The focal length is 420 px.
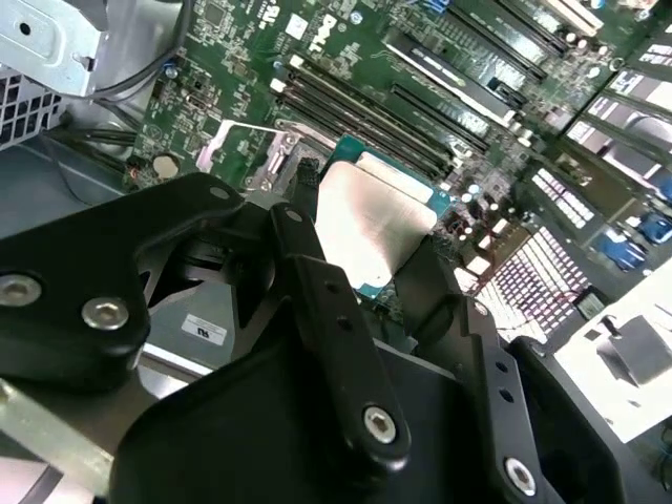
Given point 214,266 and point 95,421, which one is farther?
point 214,266

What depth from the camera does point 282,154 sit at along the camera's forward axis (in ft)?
1.088

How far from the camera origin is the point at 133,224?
0.271 feet

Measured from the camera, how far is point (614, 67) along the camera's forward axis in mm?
294

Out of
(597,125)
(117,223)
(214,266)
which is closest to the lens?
(117,223)

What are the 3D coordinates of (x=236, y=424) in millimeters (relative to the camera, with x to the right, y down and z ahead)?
(-14, 26, 61)

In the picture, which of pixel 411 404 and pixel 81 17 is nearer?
pixel 411 404

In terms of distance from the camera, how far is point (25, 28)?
22.2cm

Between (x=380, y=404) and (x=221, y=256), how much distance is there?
57 mm

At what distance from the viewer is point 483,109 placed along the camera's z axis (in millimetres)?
246

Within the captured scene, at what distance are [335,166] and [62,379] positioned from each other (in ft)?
0.317

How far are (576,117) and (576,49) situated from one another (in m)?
0.049

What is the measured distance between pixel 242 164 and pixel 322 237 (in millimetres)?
218

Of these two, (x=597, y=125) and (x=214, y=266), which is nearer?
(x=214, y=266)

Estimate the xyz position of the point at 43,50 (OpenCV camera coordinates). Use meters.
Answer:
(-0.160, -0.110, 0.227)

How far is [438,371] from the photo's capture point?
0.091 metres

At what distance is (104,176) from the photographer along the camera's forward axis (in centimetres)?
35.7

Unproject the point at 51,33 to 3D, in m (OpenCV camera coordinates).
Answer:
(-0.152, -0.117, 0.222)

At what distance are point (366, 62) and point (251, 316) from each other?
0.253m

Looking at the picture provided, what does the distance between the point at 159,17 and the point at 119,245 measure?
0.295 metres

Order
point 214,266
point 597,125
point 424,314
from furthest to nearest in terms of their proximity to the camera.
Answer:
point 597,125 → point 424,314 → point 214,266

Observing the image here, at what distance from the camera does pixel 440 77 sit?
23.9 centimetres

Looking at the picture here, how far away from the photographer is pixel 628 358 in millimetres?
304
